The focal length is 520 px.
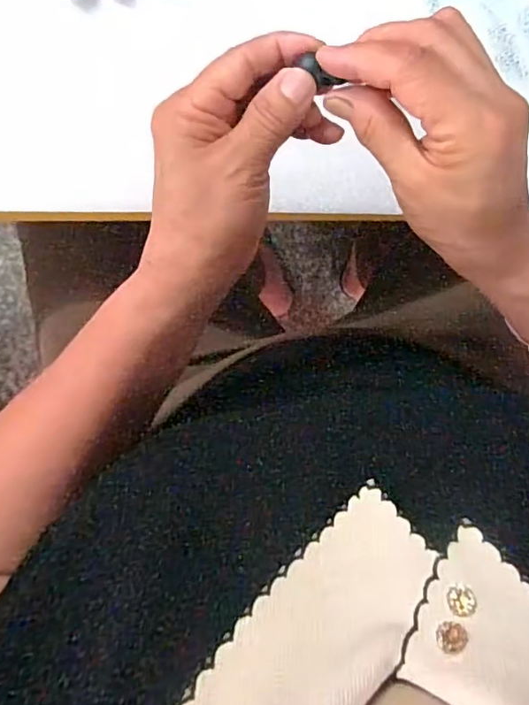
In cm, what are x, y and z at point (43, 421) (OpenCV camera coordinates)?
(-10.5, 2.7, 29.8)

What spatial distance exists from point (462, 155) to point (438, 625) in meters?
0.164

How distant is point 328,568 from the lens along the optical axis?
0.207 meters

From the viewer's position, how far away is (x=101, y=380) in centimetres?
27.7

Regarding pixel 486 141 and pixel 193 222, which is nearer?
pixel 486 141

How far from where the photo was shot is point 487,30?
315 mm

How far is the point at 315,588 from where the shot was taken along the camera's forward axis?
0.202 meters

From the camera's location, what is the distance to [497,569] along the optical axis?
19.7 cm

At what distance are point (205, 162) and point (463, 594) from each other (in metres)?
0.191

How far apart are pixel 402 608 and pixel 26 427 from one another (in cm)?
20.4

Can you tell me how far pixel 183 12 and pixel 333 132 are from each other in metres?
0.175

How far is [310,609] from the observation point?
0.197 m

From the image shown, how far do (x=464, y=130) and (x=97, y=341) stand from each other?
0.649 feet

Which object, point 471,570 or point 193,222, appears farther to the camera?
point 193,222

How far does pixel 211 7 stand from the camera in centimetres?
32.7

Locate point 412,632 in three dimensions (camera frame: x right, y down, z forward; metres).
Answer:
(0.050, 0.085, 0.187)

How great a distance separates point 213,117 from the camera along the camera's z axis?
0.740 ft

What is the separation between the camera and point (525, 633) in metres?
0.181

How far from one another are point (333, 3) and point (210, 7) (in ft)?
0.284

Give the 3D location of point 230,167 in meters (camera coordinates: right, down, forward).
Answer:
(-0.014, -0.083, 0.222)
